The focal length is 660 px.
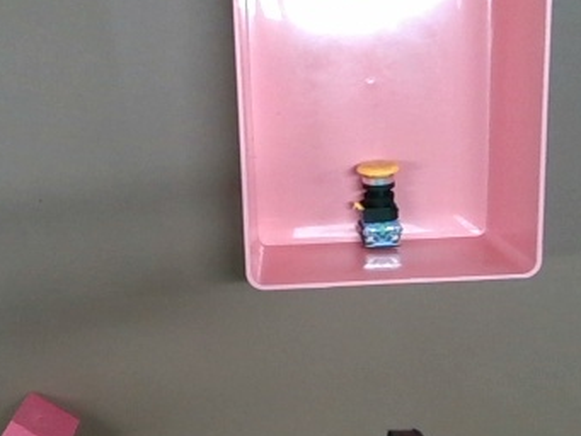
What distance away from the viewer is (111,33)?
585 mm

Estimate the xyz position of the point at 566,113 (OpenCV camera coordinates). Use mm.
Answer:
(253, -97, 626)

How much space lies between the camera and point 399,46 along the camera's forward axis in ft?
1.983

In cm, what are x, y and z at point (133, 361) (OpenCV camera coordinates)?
(-16.0, 14.6, 66.3)

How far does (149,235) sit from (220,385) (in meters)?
0.172

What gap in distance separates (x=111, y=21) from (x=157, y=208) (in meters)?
0.179

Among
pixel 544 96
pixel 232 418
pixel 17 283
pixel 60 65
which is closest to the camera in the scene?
pixel 544 96

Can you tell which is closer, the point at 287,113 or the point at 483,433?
the point at 287,113

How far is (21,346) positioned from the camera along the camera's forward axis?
65.2cm

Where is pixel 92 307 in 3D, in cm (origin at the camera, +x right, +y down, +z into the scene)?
(-19.8, 8.9, 64.7)

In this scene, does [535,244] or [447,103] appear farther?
[447,103]

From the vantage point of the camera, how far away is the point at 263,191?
0.632 meters

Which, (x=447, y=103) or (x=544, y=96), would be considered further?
(x=447, y=103)

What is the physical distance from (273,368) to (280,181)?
193mm

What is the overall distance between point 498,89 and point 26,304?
1.620 feet

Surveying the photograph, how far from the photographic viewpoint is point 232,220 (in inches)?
24.96

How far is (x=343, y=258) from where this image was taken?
603 mm

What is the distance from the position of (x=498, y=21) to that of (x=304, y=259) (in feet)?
0.892

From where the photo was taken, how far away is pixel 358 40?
1.972 ft

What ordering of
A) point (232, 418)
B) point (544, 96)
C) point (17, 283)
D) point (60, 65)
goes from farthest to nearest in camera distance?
1. point (232, 418)
2. point (17, 283)
3. point (60, 65)
4. point (544, 96)

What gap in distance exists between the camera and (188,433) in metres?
0.686

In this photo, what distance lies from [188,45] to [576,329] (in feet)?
1.543

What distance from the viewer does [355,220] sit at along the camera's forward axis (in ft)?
2.112
